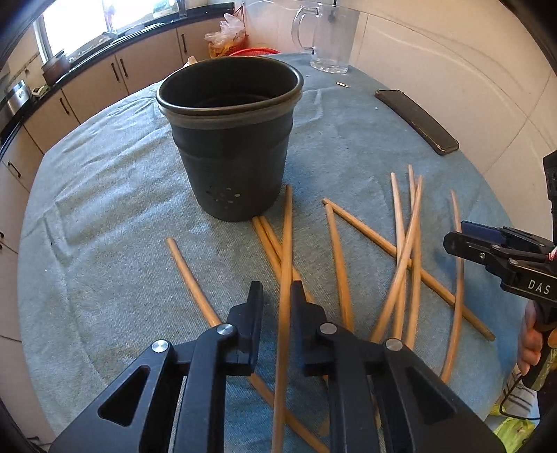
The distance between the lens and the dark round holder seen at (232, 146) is 97 millimetres.
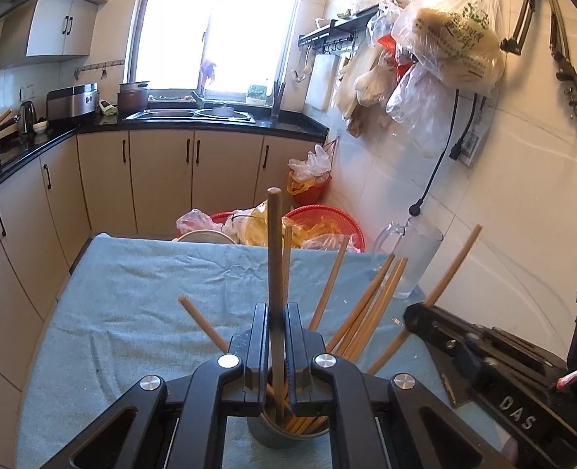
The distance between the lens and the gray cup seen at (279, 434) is 164 millimetres.
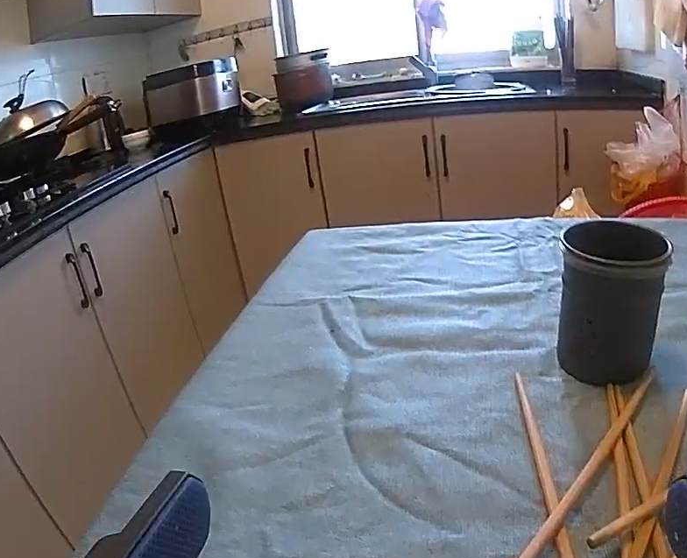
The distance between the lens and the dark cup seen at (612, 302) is 319 millimetres.
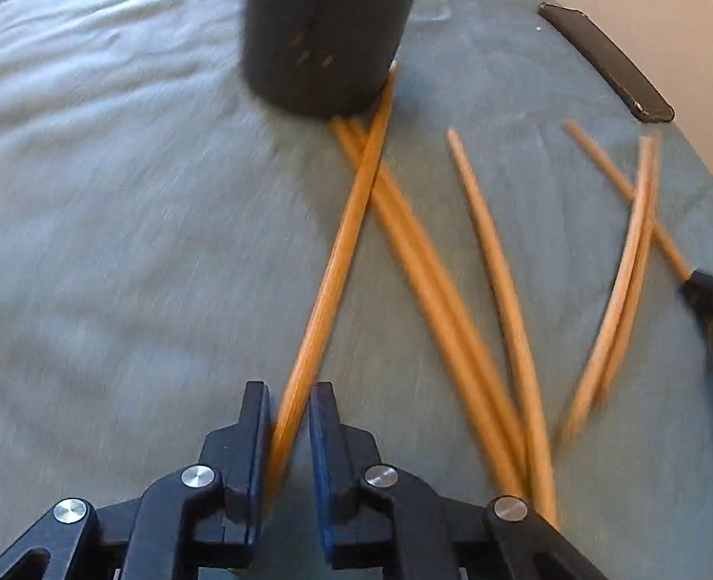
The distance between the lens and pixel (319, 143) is 175 millimetres.
